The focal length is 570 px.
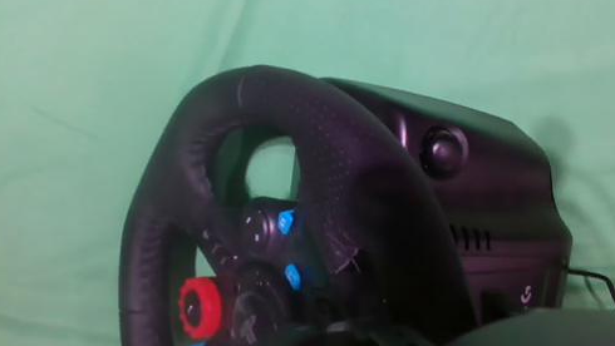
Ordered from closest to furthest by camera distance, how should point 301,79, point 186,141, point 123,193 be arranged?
point 301,79, point 186,141, point 123,193

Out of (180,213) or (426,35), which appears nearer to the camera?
(180,213)

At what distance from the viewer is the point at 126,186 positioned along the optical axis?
45.8 centimetres

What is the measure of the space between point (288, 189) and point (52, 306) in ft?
0.71

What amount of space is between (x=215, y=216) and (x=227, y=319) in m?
0.06

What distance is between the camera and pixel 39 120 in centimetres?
45.1

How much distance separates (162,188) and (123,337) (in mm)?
114

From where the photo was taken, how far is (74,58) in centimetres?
44.1

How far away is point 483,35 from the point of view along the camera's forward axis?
427mm

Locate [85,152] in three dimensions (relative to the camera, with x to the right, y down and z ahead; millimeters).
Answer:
(-172, -16, 454)

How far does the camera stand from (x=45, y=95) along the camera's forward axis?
0.45 m

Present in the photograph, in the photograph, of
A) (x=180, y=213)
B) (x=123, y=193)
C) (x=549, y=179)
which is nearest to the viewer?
(x=180, y=213)

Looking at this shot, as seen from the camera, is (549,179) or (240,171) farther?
(240,171)

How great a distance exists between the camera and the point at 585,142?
43.8cm

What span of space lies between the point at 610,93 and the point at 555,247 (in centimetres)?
14.0

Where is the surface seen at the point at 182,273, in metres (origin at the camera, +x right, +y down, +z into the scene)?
(-0.084, 0.068, 0.390)

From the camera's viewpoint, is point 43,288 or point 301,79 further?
point 43,288

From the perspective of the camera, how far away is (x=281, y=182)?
1.488ft

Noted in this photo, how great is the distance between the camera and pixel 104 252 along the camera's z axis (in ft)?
1.53

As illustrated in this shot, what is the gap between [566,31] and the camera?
42.4 cm

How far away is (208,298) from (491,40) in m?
0.28

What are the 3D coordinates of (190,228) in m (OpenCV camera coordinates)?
(-0.071, 0.034, 0.348)
